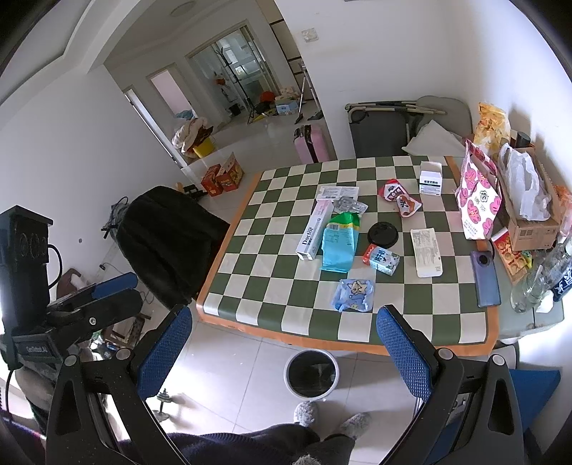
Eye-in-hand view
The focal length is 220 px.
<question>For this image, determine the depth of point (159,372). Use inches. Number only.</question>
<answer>2.9</answer>
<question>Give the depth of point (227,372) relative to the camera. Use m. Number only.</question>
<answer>1.234</answer>
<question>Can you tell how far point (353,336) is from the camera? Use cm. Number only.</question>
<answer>46.5</answer>
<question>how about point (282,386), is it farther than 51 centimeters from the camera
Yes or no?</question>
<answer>yes</answer>
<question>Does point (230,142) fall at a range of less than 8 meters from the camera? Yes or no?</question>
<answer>yes</answer>
